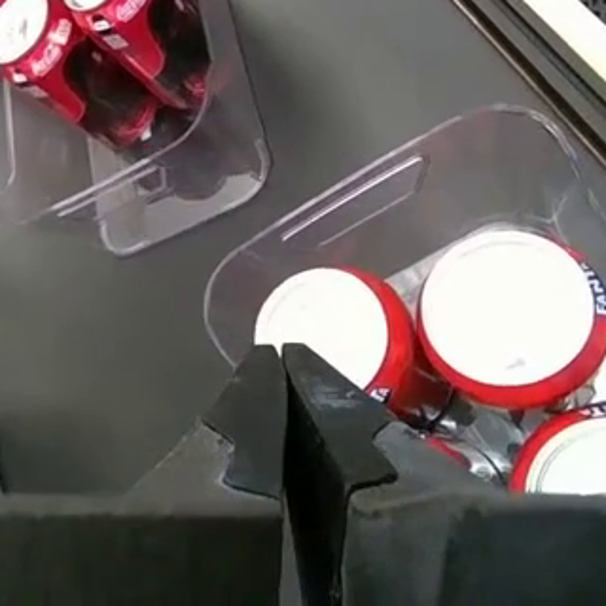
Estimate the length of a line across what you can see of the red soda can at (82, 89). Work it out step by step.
True size ≈ 13.2 cm
Opposite edges: (0, 7), (135, 142)
Size in the image = √((135 − 0)² + (142 − 7)²) = 191 px
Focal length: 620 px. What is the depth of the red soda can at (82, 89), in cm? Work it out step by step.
Depth = focal length × true size / size in the image = 620 × 13.2 / 191 = 42.8 cm
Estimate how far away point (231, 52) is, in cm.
46.4
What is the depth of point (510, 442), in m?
0.304
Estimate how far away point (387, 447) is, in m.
0.069
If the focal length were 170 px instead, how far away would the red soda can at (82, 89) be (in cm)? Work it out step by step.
Depth = focal length × true size / size in the image = 170 × 13.2 / 191 = 11.7 cm
